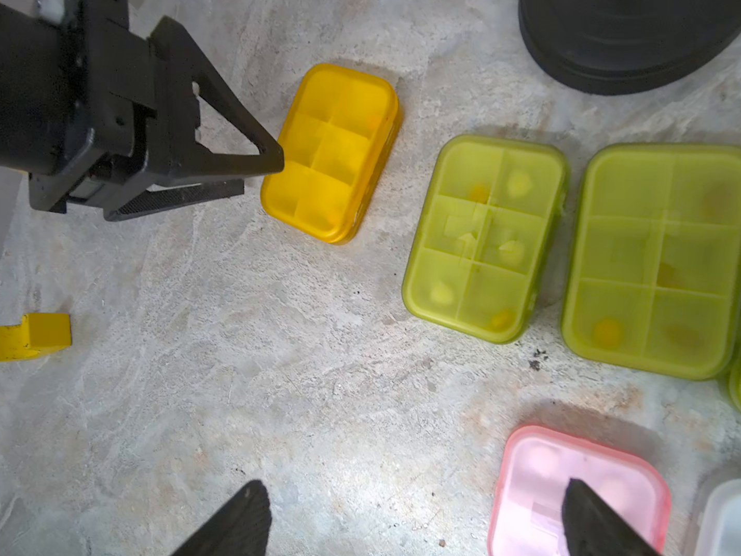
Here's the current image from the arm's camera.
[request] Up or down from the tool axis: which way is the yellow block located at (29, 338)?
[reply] down
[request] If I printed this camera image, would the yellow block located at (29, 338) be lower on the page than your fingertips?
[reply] no
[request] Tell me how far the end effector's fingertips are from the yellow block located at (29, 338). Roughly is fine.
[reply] 0.38 m
